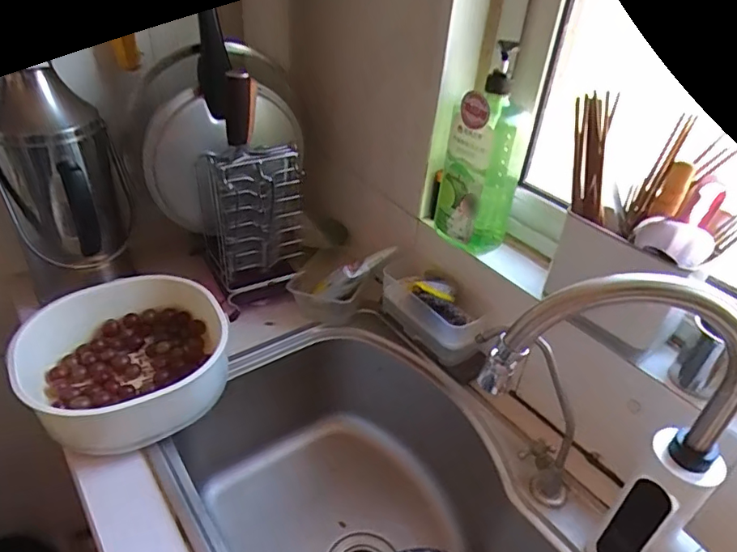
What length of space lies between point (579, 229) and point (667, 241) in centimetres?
9.9

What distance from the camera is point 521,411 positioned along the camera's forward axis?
0.754 metres

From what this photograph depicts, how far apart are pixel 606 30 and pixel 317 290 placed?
1.836 ft

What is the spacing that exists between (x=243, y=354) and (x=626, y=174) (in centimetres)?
56.9

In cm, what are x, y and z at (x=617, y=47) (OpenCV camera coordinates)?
(33.6, -30.8, 72.4)

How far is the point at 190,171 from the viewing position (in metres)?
0.886

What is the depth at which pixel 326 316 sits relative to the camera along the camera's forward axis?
891 millimetres

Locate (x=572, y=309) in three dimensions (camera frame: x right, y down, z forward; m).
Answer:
(0.149, 0.025, 0.392)

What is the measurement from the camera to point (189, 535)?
1.915ft

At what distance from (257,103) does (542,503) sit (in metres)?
0.653

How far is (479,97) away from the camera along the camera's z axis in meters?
0.683

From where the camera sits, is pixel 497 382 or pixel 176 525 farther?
pixel 176 525

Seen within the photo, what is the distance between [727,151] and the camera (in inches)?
21.18

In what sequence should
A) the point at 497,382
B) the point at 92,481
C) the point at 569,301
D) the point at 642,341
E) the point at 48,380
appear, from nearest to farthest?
1. the point at 569,301
2. the point at 497,382
3. the point at 642,341
4. the point at 92,481
5. the point at 48,380

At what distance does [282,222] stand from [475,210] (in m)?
0.304

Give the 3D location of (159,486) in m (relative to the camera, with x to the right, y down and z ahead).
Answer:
(-0.240, 0.242, 0.618)

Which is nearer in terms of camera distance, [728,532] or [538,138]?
[728,532]

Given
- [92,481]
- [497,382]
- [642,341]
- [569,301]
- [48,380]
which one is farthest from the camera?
[48,380]

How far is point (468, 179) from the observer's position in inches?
28.44

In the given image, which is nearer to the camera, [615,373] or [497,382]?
[497,382]

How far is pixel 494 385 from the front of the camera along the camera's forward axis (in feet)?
1.460

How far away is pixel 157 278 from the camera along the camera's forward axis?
807 mm

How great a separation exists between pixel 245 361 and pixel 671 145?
0.621 metres
